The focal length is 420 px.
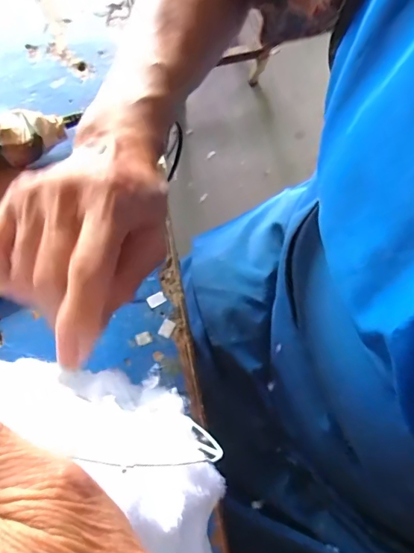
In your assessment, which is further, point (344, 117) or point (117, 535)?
point (344, 117)

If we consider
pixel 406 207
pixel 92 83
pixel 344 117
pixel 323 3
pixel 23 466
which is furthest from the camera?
pixel 92 83

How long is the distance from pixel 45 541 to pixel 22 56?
0.401m

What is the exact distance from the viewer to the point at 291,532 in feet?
1.006

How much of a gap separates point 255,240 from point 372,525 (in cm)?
24.1

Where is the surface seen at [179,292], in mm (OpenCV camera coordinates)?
(-20, 13, 293)

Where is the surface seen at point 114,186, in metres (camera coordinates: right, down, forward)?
(-0.040, -0.038, 0.180)

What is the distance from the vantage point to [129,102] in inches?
9.83

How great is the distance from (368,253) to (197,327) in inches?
7.06

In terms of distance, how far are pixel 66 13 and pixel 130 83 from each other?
0.196 meters

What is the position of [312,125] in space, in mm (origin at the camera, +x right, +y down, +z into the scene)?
(287, -412, 1272)

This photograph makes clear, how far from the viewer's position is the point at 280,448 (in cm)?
32.5

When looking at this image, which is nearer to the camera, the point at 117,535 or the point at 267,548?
the point at 117,535

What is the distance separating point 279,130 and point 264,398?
1057 millimetres

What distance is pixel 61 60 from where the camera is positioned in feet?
1.227

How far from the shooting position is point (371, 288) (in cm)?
19.7

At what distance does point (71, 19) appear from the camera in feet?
1.289

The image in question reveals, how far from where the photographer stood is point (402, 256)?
18.6 centimetres

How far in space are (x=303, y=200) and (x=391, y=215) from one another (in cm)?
21.0

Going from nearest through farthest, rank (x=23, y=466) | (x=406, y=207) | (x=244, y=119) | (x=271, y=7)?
(x=23, y=466)
(x=406, y=207)
(x=271, y=7)
(x=244, y=119)

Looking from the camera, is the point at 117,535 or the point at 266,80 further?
the point at 266,80

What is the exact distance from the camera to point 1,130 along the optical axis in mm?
295

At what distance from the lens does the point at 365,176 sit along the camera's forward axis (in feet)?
0.665
